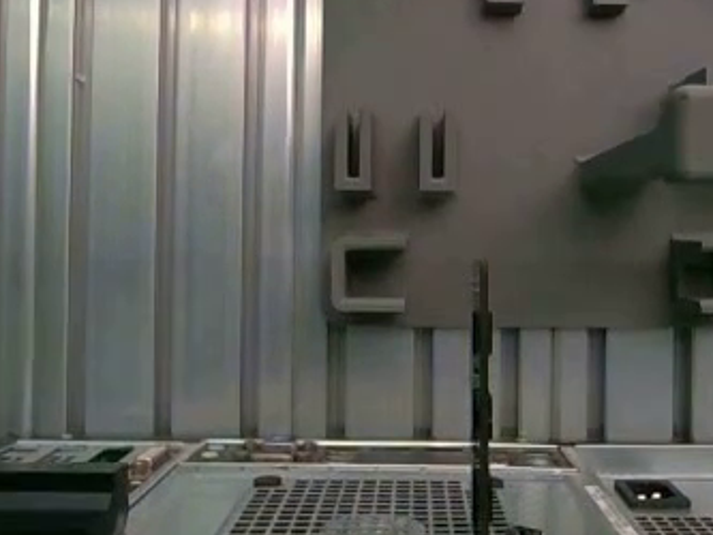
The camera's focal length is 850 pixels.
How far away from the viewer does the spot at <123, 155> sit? Roughly 39.2cm.
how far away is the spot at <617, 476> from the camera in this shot Maybe 36.6cm.
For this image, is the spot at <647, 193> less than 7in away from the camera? no
